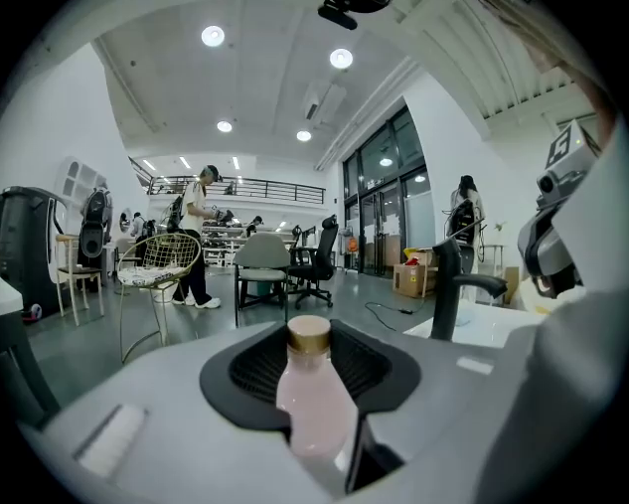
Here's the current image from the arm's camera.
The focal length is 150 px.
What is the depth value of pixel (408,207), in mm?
Looks like 3181 mm.
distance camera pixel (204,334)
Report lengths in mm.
It's roughly 895 mm from the lens.
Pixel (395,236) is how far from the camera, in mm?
Depth: 3527 mm.
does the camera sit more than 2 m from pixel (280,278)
No
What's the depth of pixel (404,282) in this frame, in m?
The camera is 2.16 m from pixel (404,282).
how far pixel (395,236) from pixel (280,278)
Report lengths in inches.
Approximately 130 in.
